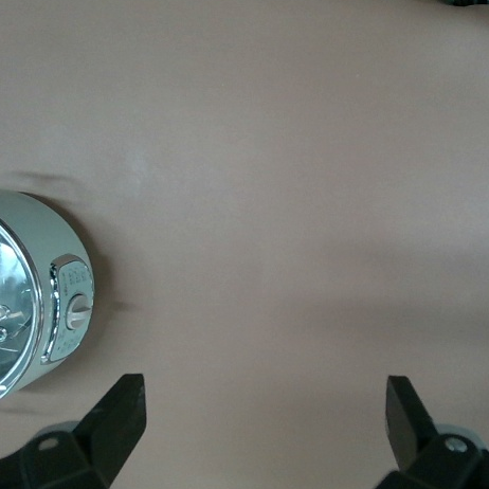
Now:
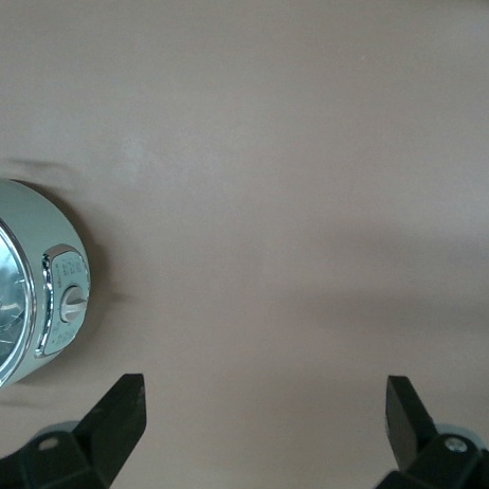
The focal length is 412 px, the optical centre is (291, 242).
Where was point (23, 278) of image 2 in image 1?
[31, 287]
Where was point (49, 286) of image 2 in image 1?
[56, 294]
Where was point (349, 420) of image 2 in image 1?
[346, 427]
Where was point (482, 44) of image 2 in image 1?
[471, 63]
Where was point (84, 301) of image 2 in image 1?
[88, 309]
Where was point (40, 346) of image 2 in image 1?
[46, 353]
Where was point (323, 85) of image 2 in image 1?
[320, 101]
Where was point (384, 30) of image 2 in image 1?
[378, 49]
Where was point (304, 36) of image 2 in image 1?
[301, 55]
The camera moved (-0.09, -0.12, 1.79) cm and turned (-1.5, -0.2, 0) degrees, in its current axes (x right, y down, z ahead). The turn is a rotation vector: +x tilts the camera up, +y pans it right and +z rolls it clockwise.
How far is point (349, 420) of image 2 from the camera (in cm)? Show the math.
Match in image 1: (346, 427)
Lens distortion: small
With the camera's turn undone = (346, 427) rotated by (1.5, 0.2, 0) degrees = (347, 414)
Disparity in y = 414 − 420 = -6 px, too small to triangulate
Estimated depth ≈ 55.7 cm
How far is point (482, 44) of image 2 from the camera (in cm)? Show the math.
Match in image 1: (471, 63)
Lens distortion: small
With the camera's turn undone = (471, 63) rotated by (1.5, 0.2, 0) degrees = (475, 50)
Disparity in x = 475 − 482 = -7 px, too small to triangulate
Estimated depth ≈ 51.7 cm
